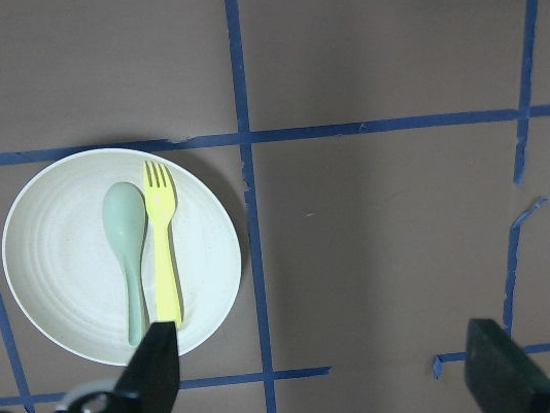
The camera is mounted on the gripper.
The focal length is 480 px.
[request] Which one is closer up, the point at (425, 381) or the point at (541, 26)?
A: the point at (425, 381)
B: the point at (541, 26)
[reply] B
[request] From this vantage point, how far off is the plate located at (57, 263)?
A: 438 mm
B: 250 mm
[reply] A
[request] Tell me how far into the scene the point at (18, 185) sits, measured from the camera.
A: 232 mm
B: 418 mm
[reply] B
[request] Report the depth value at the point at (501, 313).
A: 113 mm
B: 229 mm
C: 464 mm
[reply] C
